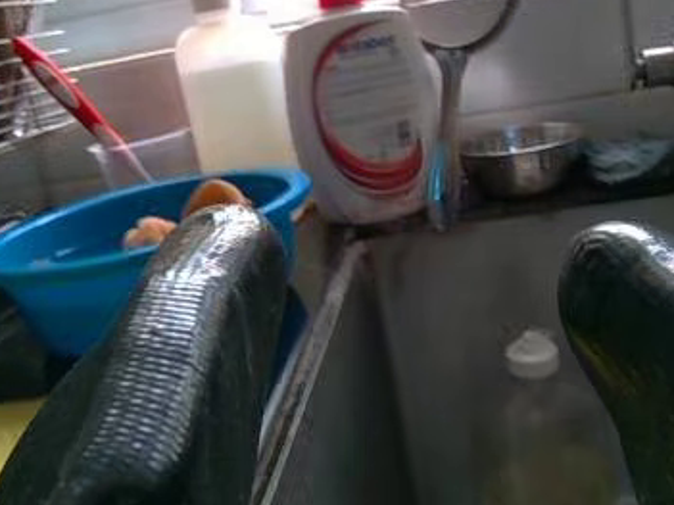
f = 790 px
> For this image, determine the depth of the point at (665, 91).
48.1 cm.
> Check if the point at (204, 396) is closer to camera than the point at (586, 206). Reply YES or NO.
YES.
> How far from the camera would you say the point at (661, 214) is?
46.1 cm.
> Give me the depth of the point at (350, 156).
Its depth is about 47.7 cm.
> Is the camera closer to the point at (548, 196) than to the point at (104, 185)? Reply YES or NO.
YES.
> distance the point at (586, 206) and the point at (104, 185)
Just about 33.2 cm.
